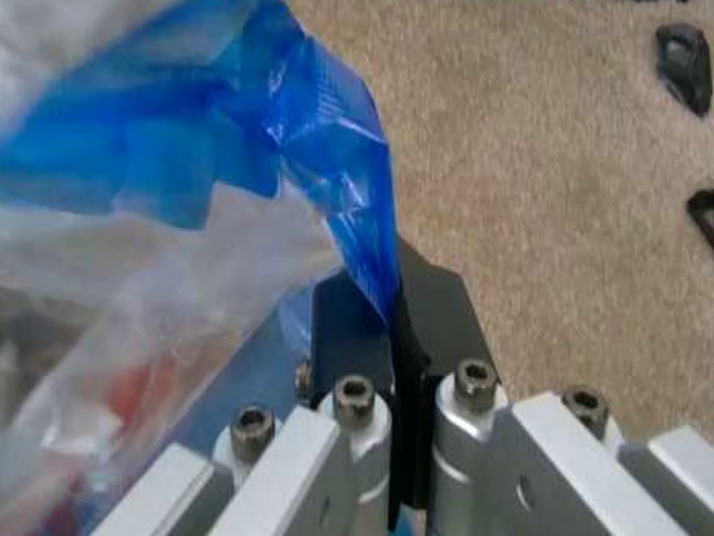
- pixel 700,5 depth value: 49.1 centimeters
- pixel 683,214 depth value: 40.5 centimeters
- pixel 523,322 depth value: 35.6 centimeters
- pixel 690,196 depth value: 41.2 centimeters
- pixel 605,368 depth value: 35.0 centimeters
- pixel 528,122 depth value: 41.8 centimeters
